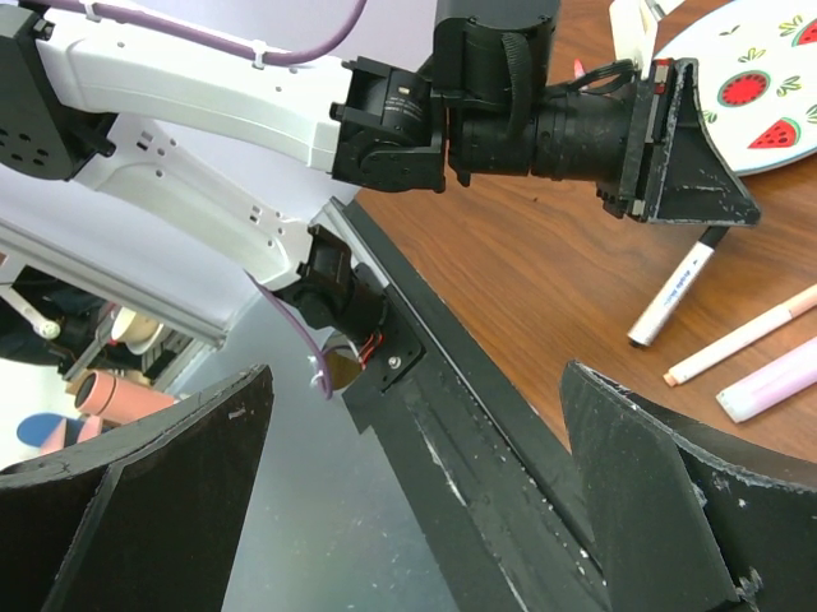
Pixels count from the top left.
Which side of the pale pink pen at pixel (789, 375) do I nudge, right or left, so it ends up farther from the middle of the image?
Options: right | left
left

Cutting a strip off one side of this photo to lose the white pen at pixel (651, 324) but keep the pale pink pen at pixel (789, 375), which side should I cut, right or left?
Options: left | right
left

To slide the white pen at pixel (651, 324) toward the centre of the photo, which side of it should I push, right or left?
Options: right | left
right

